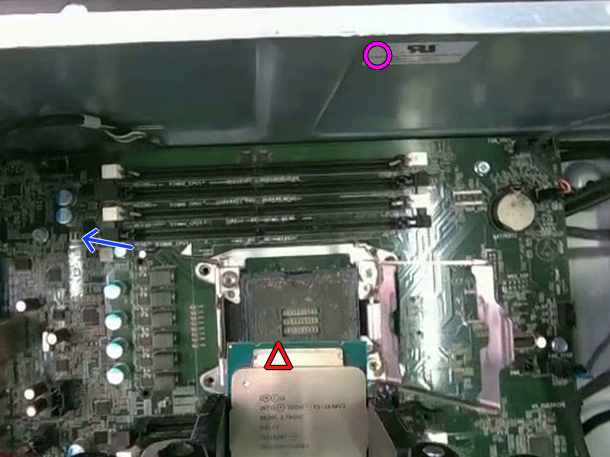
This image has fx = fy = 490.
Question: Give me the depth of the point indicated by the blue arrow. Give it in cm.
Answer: 23.6 cm

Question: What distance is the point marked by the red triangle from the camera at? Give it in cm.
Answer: 15.5 cm

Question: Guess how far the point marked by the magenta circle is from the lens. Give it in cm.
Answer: 14.2 cm

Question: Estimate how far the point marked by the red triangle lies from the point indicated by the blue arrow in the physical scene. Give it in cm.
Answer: 13.6 cm

